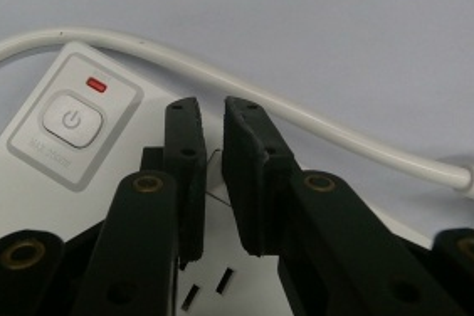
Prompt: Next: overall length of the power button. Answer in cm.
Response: 1.8

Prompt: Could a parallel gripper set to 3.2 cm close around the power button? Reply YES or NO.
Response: YES

